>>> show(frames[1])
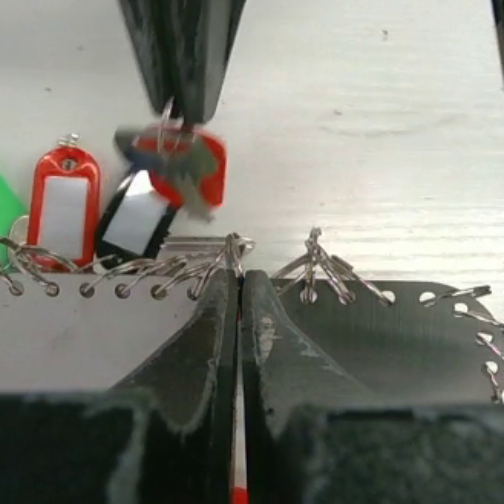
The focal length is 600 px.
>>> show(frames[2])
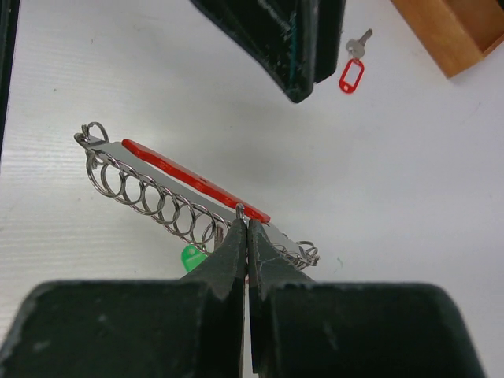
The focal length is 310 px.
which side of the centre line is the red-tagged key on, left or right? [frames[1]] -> Left
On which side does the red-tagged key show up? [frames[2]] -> Right
